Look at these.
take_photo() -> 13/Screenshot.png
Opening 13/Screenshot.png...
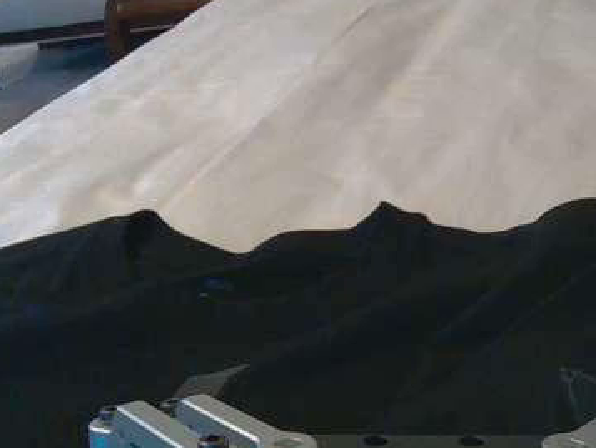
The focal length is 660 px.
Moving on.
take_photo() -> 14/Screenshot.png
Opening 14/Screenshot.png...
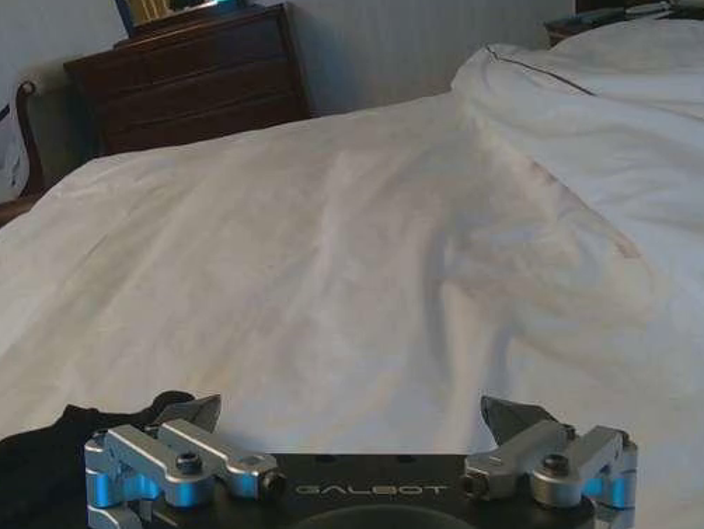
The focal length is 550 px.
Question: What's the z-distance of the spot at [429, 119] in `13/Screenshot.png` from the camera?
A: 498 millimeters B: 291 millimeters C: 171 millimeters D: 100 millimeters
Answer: A

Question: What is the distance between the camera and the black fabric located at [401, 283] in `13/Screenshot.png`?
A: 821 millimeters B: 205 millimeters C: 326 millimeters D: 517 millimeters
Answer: C

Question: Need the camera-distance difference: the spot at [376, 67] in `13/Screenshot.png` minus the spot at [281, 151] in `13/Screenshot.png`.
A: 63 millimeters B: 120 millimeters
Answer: B

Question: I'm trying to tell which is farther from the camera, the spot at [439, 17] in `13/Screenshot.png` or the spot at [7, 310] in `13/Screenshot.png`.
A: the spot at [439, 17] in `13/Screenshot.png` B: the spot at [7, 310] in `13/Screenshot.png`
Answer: A

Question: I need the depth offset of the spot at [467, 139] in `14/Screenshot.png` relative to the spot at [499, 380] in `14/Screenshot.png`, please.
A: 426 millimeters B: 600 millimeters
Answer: B

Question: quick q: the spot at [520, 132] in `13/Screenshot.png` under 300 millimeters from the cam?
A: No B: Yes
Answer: A

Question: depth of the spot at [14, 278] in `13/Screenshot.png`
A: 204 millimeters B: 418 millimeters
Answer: B

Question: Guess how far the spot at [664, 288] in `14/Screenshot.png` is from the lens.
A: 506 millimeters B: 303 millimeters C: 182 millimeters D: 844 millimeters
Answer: A

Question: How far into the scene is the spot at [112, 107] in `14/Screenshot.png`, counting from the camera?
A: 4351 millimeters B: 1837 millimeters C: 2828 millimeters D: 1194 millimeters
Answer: C

